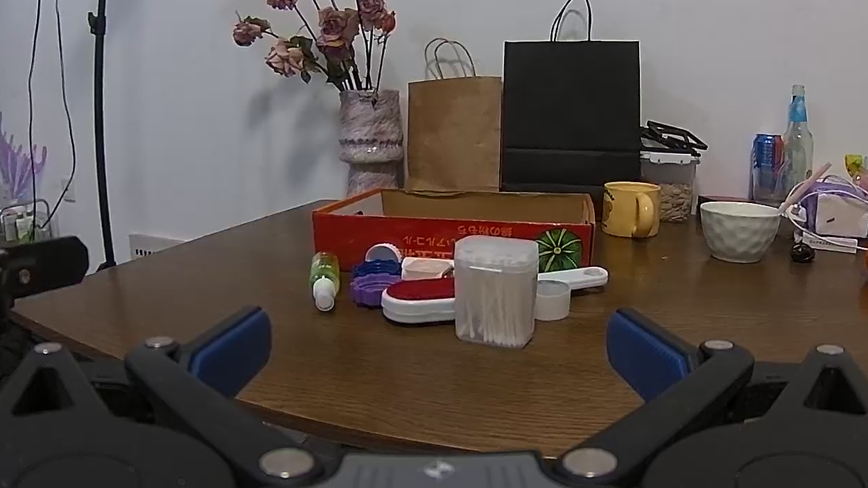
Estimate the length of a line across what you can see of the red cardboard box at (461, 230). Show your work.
Physical size ~ 32.4 cm
Opposite edges: (313, 230), (594, 230)
Size in pixels = 594 - 313 = 281 px
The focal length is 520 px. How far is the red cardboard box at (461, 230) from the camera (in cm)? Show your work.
Depth = focal length * physical size / size in pixels = 520 * 32.4 / 281 = 60.0 cm
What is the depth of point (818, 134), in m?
0.84
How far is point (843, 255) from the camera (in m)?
0.58
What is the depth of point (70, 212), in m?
1.56
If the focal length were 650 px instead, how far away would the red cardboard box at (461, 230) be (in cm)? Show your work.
Depth = focal length * physical size / size in pixels = 650 * 32.4 / 281 = 74.9 cm
